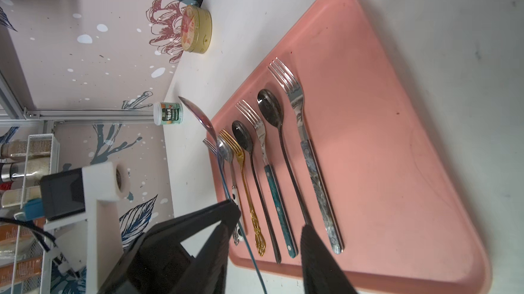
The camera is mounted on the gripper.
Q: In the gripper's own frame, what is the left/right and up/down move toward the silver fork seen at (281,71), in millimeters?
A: It's 24 mm to the right and 20 mm up in the gripper's frame.
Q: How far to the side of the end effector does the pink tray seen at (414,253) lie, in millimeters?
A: 124 mm to the right, more or less.
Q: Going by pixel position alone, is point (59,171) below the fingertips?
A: No.
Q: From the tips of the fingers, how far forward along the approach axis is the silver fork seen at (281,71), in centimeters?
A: Still 21.9 cm.
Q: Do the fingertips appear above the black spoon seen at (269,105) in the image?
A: No.
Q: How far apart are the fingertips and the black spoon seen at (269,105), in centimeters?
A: I estimate 19.4 cm.
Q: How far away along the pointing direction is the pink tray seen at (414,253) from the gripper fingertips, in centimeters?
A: 4.0 cm along the approach axis.
